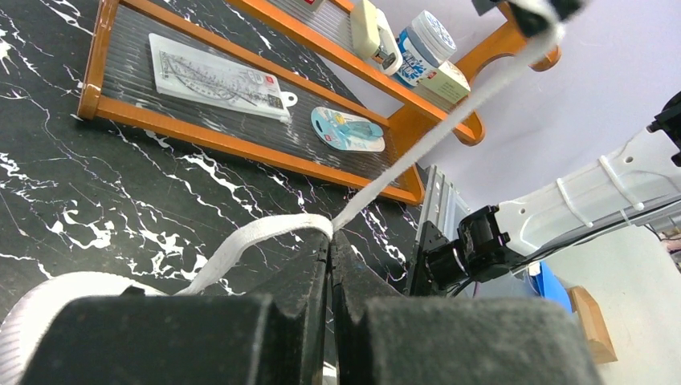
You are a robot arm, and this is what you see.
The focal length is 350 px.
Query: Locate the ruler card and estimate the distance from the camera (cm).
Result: (217, 77), 41.6 cm
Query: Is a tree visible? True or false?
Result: false
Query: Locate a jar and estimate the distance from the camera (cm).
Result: (425, 40), 40.5 cm
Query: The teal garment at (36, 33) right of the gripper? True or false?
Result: I can't answer that: there isn't a teal garment in the photo.
